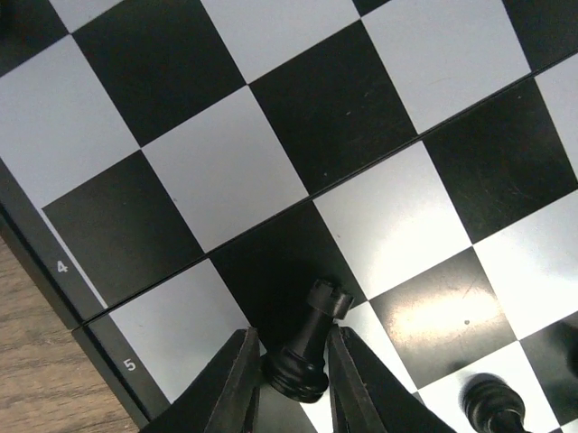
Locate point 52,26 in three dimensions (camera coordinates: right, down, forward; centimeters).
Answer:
(-5.8, -4.7, 8.5)

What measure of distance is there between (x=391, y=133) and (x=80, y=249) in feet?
0.28

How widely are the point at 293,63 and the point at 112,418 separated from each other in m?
0.13

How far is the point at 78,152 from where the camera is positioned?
0.294 ft

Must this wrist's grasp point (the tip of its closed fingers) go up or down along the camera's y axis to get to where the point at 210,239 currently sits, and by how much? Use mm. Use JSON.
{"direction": "up", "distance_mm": 29}

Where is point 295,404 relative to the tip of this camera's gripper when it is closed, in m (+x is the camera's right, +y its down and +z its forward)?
(0.000, 0.019, 0.006)

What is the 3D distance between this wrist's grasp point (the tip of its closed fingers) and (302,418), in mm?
24

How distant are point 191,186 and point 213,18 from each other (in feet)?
0.14

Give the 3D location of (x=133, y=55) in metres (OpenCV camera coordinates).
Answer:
(-0.039, -0.040, 0.086)

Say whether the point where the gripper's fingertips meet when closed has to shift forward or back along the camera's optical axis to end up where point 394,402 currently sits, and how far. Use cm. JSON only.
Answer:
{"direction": "back", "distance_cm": 3.9}

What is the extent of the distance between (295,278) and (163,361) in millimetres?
45

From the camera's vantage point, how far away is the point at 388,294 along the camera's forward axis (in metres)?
0.10

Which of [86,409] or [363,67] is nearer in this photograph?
[363,67]

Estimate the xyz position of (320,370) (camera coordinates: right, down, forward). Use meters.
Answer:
(0.007, 0.038, 0.089)

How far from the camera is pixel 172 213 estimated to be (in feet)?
0.30

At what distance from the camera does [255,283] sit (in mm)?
95

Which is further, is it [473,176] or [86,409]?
[86,409]

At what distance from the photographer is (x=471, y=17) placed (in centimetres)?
8.5

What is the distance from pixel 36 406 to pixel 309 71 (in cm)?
13.9

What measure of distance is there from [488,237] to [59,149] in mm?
114

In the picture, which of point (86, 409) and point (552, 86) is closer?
point (552, 86)

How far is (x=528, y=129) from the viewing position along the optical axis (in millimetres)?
89

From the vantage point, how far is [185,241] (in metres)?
0.09

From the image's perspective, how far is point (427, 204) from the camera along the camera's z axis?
0.09m

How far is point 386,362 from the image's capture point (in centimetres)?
9.9
